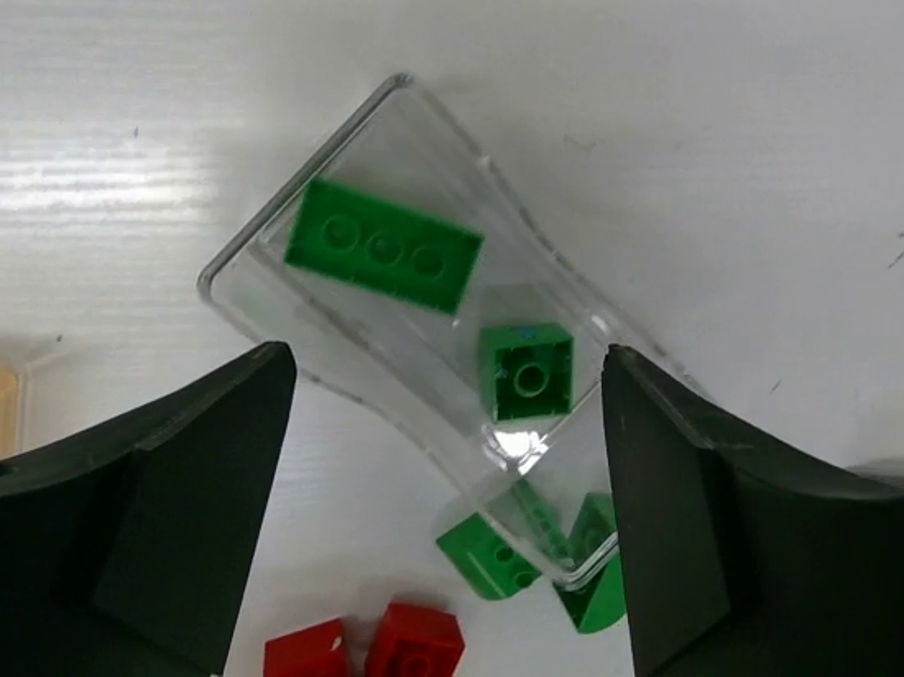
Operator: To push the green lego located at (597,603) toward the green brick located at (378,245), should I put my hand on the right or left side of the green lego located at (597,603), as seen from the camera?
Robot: right
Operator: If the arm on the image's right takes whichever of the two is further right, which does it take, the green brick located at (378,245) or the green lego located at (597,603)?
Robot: the green lego
